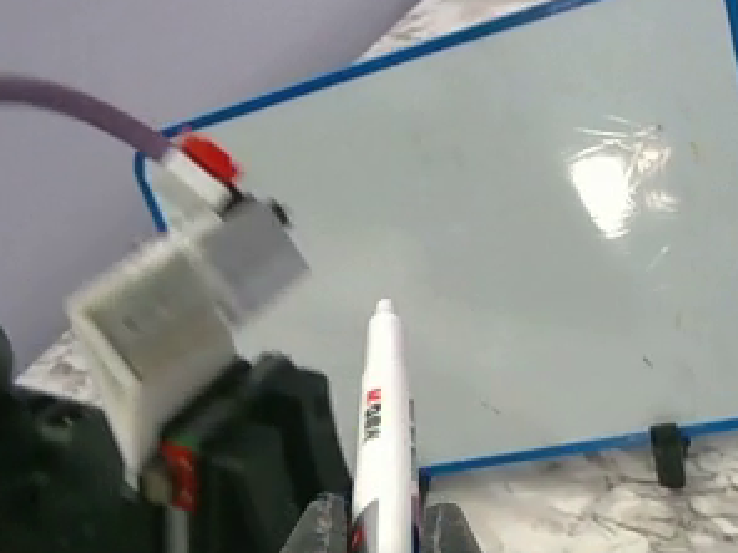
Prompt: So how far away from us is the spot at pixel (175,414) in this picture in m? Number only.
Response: 0.265

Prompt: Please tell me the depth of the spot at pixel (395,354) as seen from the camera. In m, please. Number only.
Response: 0.180

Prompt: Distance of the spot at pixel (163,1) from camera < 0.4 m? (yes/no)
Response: no

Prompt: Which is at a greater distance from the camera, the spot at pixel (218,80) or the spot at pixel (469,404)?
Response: spot at pixel (218,80)

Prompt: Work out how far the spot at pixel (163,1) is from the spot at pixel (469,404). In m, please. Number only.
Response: 0.536

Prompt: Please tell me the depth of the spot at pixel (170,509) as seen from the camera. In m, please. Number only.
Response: 0.264

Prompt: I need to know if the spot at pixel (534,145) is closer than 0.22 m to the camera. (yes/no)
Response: no

